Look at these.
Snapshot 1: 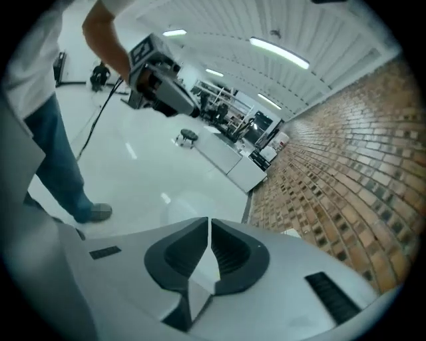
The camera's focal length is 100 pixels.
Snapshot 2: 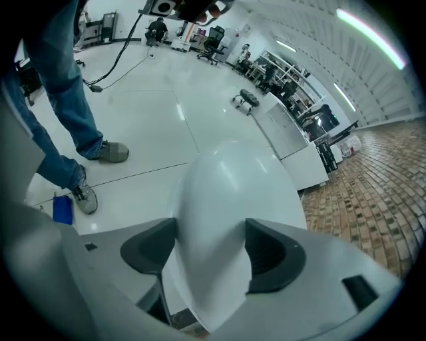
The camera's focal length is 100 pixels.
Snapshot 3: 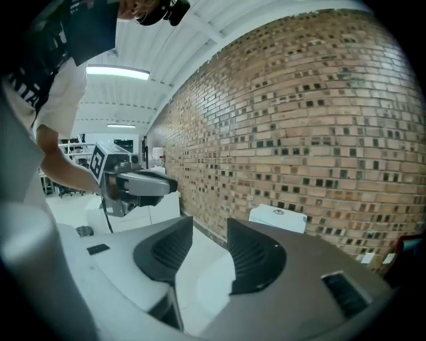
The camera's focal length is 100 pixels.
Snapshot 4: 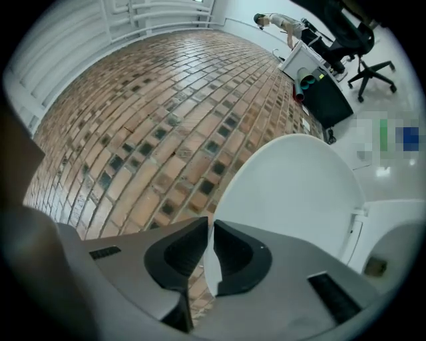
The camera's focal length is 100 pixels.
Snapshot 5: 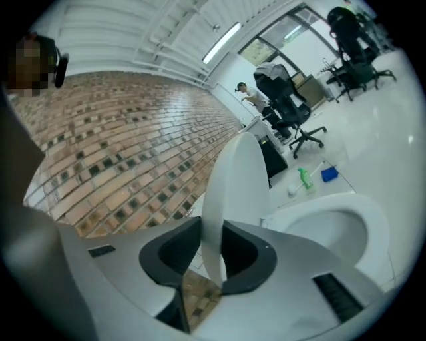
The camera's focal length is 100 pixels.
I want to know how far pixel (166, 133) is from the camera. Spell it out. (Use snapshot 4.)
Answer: Thirty-three centimetres.
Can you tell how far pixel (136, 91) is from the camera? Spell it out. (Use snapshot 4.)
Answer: Thirty-five centimetres.
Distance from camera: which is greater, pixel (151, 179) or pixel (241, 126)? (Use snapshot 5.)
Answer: Pixel (241, 126).
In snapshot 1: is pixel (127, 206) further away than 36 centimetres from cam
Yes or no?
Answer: Yes.
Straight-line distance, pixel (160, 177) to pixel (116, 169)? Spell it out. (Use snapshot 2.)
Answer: Twenty-five centimetres.
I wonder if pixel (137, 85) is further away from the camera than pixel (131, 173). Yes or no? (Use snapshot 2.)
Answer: Yes.
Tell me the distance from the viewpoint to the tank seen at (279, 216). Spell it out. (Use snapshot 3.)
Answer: Forty-eight centimetres.
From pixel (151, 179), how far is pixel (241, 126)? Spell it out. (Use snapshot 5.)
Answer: Two hundred fifty centimetres.
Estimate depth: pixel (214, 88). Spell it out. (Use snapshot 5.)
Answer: Two hundred sixty centimetres.
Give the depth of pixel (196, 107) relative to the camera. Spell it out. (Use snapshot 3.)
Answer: One hundred twenty-five centimetres.
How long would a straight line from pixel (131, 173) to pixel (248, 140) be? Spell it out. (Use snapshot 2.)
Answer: One hundred nine centimetres.
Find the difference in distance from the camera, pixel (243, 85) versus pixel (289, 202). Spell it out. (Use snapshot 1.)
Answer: Three hundred twenty-five centimetres.
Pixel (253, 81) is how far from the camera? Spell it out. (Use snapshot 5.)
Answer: Two hundred nine centimetres.
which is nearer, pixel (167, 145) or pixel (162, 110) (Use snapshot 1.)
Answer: Pixel (162, 110).
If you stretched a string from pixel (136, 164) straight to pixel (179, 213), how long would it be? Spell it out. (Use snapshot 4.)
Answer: Twenty-one centimetres.
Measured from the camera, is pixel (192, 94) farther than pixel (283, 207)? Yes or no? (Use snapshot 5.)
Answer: Yes.
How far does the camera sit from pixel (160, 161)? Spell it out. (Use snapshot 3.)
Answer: Two hundred seventeen centimetres.
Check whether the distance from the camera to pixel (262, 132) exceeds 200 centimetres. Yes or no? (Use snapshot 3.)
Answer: No.
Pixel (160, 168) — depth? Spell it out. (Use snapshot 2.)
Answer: Fifty-four centimetres.
